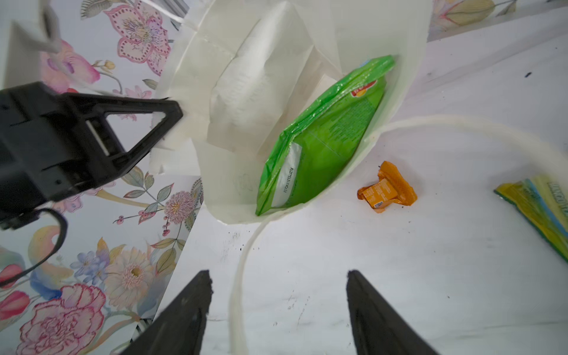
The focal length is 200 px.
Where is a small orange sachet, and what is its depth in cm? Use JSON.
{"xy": [391, 190], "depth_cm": 29.6}
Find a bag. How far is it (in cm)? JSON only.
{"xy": [259, 56], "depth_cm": 21.5}
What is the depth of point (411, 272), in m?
0.261
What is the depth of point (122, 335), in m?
0.509
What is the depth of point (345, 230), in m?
0.328
